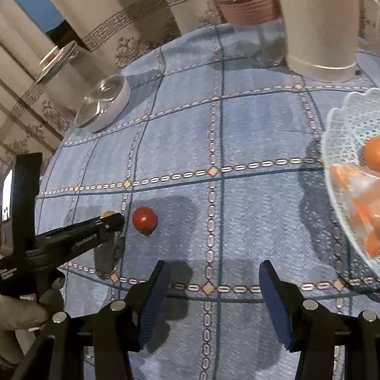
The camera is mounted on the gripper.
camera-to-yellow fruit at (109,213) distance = 10 in
